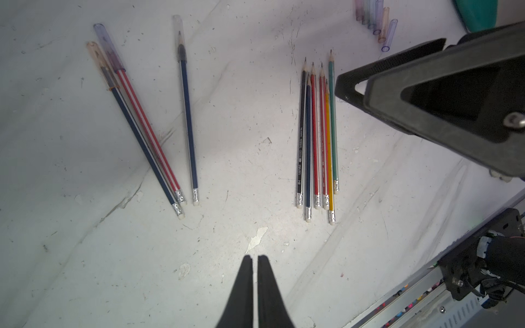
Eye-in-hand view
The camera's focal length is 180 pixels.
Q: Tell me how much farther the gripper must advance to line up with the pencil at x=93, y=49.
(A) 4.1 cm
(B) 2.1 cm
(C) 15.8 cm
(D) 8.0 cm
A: (C) 15.8 cm
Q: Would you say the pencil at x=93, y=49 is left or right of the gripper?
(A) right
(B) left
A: (B) left
